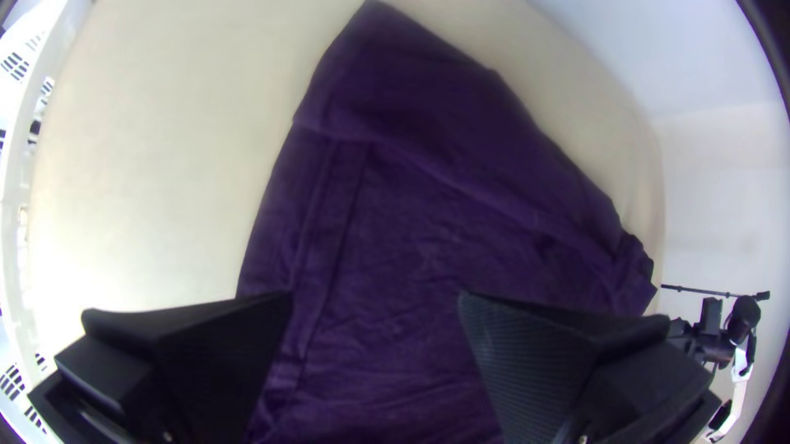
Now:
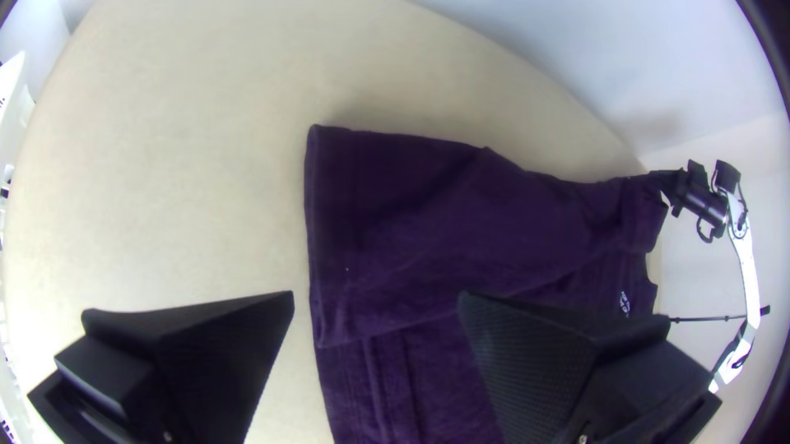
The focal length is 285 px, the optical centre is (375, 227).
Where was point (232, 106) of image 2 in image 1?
[280, 10]
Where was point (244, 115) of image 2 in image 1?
[290, 16]
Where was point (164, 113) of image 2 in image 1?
[219, 14]
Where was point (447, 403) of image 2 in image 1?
[462, 271]
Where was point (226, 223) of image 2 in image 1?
[273, 88]
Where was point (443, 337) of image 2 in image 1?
[457, 201]
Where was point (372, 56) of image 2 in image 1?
out of view
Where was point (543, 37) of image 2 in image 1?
out of view
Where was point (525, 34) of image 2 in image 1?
out of view
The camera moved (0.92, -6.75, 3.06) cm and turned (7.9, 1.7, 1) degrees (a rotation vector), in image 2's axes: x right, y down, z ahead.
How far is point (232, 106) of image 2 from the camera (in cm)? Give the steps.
Match in image 1: (280, 10)
Lens distortion: too large to triangulate
Depth: about 15.4 cm
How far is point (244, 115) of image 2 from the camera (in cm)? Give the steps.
Match in image 1: (290, 16)
Lens distortion: too large to triangulate
Depth: about 15.7 cm
